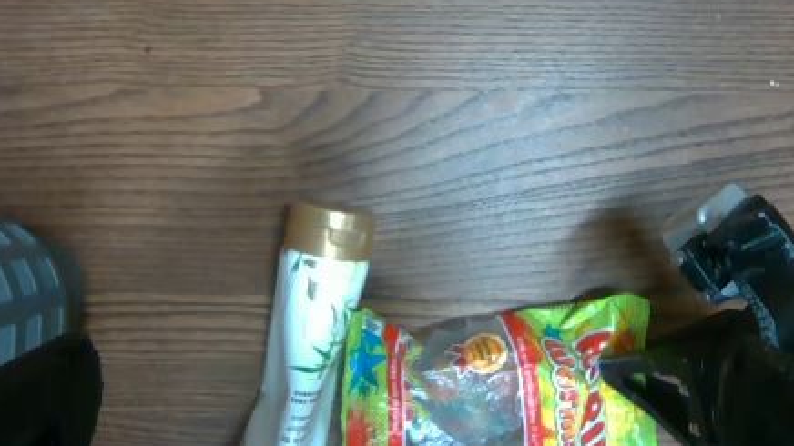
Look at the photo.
offset from gripper axis to the packet at (x=479, y=405) - 4.0 cm right / 17.8 cm down
left or right the gold cap - left
fingertip plane to the packet at (x=479, y=405) - 14.8 cm
the gold cap camera depth - 30.2 cm
